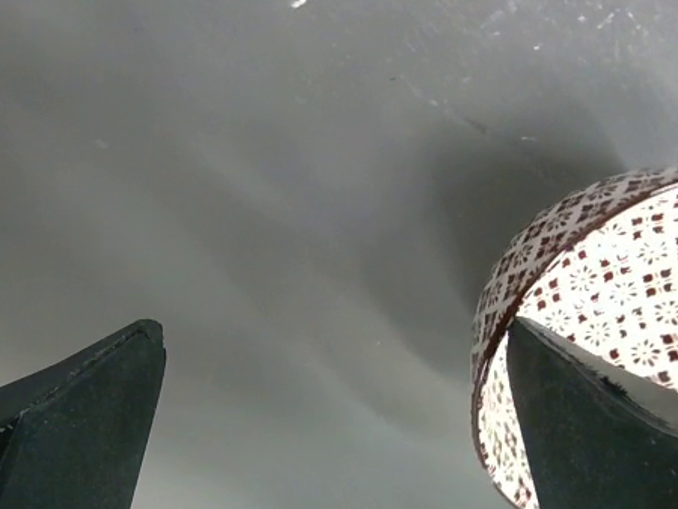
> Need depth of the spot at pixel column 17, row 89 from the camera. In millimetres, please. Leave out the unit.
156
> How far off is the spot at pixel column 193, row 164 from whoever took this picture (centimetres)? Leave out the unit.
17.2
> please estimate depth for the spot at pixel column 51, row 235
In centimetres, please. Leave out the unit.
17.5
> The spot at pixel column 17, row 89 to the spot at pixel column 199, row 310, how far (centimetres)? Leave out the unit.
8.4
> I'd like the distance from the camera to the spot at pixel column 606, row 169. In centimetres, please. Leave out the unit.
19.3
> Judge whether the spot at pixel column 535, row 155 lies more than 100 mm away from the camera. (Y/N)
Y
